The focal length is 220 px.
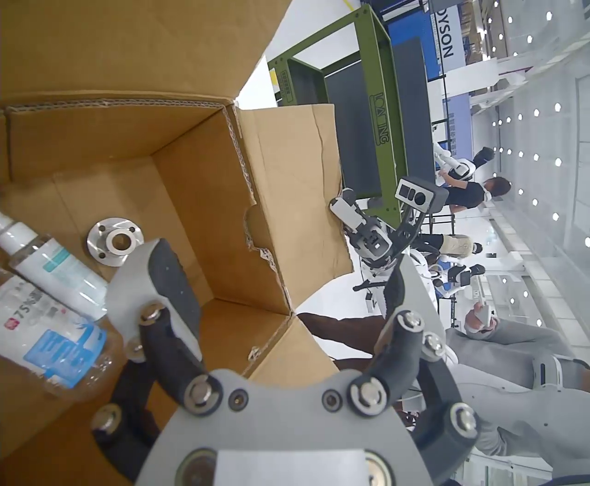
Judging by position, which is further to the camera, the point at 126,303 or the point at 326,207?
the point at 326,207

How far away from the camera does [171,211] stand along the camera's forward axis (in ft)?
0.99

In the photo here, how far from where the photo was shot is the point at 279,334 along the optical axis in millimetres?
243

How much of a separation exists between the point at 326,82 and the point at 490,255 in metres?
6.16

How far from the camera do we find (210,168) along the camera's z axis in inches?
9.16

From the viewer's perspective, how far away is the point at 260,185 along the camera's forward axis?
0.712 ft

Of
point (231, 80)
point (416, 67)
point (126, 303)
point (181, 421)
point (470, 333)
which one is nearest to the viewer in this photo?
point (181, 421)

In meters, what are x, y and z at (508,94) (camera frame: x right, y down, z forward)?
(5.091, -3.474, 4.524)

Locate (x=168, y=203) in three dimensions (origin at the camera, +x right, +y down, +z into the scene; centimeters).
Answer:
(-16.4, -5.7, 29.9)

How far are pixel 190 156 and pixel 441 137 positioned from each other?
604.5 centimetres

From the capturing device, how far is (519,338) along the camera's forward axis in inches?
30.18

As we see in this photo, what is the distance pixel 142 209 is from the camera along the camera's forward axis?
0.896 ft

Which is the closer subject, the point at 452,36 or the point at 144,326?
the point at 144,326

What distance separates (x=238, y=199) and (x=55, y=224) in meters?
0.18

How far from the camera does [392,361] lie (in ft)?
0.22

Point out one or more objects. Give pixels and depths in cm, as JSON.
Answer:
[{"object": "blue label", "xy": [48, 334], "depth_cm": 15.6}, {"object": "metal flange", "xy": [114, 240], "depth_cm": 24.1}, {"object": "small spray bottle", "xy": [51, 262], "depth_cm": 17.3}]

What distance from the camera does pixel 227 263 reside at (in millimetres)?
291

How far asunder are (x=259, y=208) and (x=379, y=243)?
18.8cm
